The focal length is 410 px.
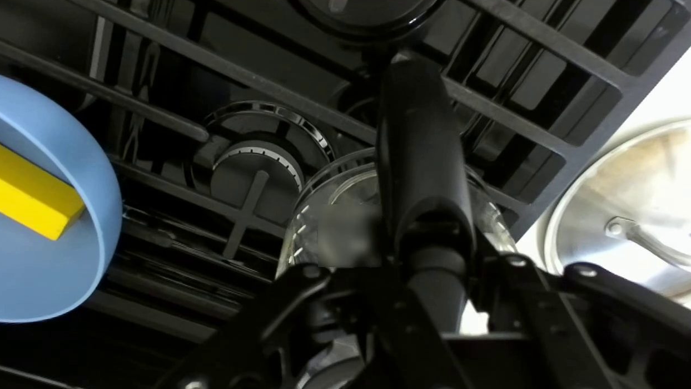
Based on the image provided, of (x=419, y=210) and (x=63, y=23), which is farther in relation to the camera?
(x=63, y=23)

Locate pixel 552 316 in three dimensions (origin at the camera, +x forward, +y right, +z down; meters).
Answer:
(0.092, 0.047, 0.028)

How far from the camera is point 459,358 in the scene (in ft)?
0.290

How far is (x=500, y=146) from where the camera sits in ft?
1.031

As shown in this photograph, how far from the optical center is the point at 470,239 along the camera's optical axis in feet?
0.468

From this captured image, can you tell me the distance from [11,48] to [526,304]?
308mm

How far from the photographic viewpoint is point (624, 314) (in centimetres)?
10.5

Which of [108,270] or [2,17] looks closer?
[2,17]

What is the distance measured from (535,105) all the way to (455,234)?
0.196 meters

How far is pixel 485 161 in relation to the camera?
325 mm

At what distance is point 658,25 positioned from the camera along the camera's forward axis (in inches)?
9.19

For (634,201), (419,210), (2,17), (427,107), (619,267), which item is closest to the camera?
(419,210)

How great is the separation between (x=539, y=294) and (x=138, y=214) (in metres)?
0.328

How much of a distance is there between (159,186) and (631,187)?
35.2 cm

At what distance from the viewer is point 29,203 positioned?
27.0 cm

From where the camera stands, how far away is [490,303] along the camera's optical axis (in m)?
0.130

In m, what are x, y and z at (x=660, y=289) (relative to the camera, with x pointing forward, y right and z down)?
(0.368, 0.286, 0.086)

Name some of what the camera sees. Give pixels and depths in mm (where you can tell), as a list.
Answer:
- handle [428,154]: 158 mm
- glass [306,231]
